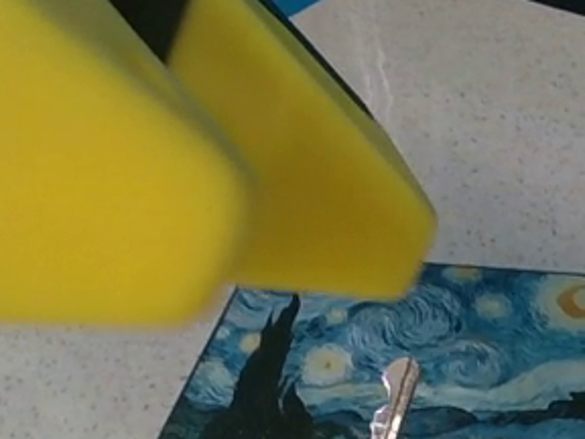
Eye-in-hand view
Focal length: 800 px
Need depth of point (x=364, y=324) from the camera. [centimetres] -> 35.2
Need depth of point (x=84, y=208) from the camera. [centimetres] -> 6.2
Need depth of point (x=563, y=356) from the camera. [centimetres] -> 31.2
